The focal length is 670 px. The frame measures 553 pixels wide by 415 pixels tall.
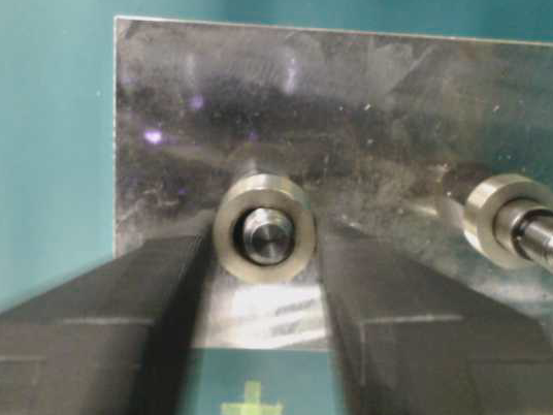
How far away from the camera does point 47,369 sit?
80 millimetres

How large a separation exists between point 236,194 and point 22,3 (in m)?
0.112

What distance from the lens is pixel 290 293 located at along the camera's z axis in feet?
0.690

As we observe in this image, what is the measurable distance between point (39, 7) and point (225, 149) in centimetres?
7.7

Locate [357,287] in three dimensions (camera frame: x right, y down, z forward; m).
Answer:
(0.013, 0.013, 0.107)

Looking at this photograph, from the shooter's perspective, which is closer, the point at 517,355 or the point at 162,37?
the point at 517,355

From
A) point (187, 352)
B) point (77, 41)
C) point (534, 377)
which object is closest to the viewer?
point (534, 377)

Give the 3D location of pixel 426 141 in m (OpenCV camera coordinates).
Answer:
(0.046, -0.020, 0.204)

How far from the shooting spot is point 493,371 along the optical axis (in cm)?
7.9

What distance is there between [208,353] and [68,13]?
12.4 cm

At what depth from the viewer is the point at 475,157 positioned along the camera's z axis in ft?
0.675

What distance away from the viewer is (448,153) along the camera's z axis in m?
0.205

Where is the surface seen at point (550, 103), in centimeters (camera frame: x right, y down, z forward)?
(8.3, -3.1, 20.4)

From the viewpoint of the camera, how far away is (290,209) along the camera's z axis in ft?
0.509

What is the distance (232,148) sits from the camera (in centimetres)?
20.1

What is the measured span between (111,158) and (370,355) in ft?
0.484

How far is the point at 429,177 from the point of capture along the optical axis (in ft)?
0.676

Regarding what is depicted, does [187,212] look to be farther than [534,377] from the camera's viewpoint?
Yes

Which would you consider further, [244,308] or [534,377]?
[244,308]

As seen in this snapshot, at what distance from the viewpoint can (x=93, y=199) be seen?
22.7 centimetres

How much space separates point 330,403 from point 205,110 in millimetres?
119

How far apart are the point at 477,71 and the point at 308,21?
5.7cm

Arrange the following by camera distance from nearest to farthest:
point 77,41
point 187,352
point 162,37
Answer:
point 187,352, point 162,37, point 77,41
